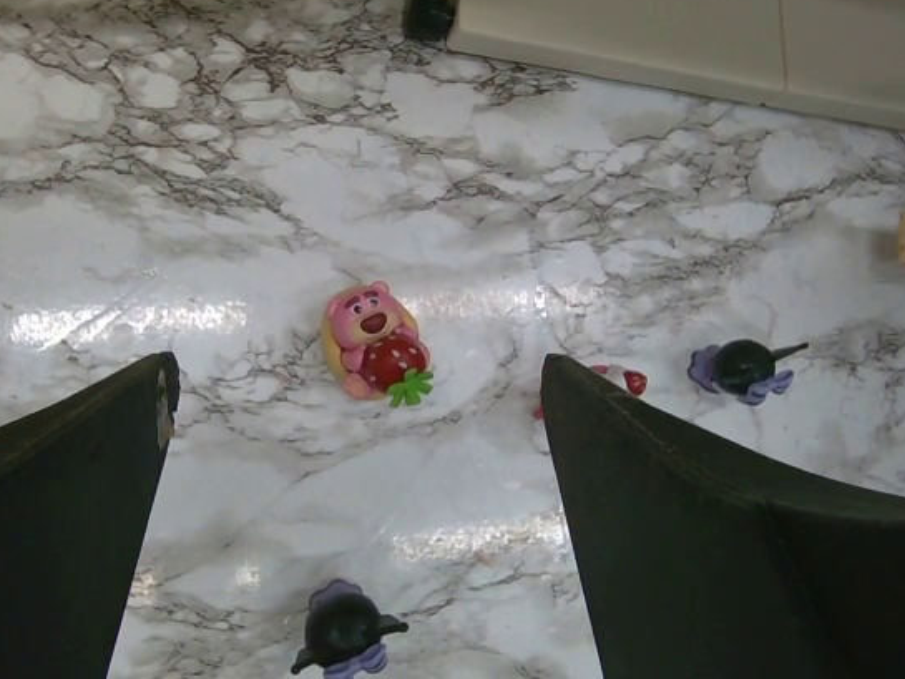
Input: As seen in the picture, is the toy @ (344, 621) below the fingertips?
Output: Yes.
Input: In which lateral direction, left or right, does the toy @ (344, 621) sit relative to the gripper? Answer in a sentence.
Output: To reach the toy @ (344, 621), the hand has to go left.
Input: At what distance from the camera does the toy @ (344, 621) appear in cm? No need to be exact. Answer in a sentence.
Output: Relative to the camera, the toy @ (344, 621) sits at a depth of 30 cm.
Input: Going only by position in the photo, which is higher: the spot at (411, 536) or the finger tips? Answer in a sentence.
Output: The finger tips are higher in the photo.
